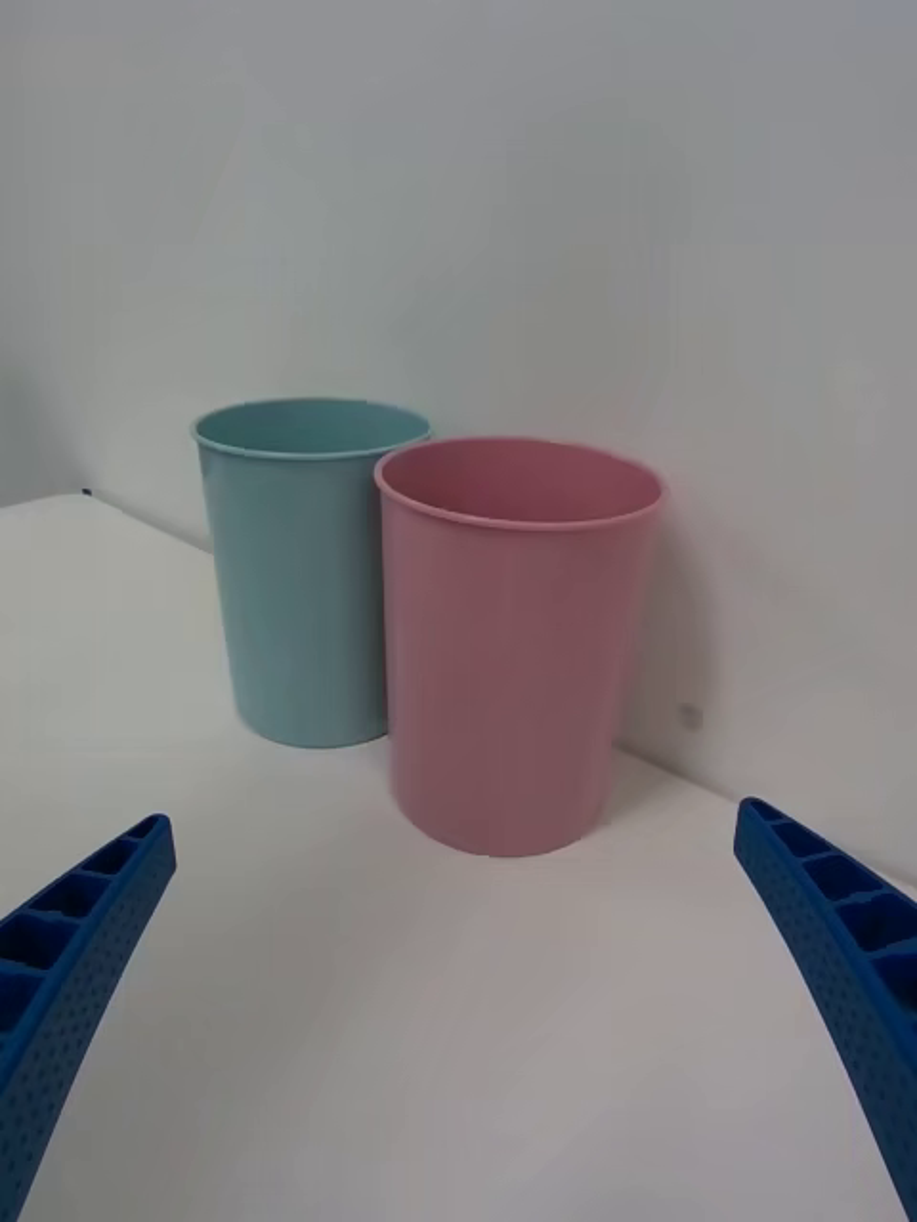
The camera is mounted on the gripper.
Find the true width of the pink bin @ (514,604). Measure in centimetres. Reply in plain English.
Answer: Maybe 14.1 cm.
Which is the more distant of the light blue bin @ (295,510) and the pink bin @ (514,604)? Reply in plain English.
Answer: The light blue bin.
How far is it from the light blue bin @ (295,510) over to the pink bin @ (514,604) (centimetres)? Reply in plain English.
Answer: Around 16.0 cm.
Give the true size of the pink bin @ (514,604) along its longest axis. Measure in centimetres. Reply in plain English.
Answer: Somewhere around 26.2 cm.
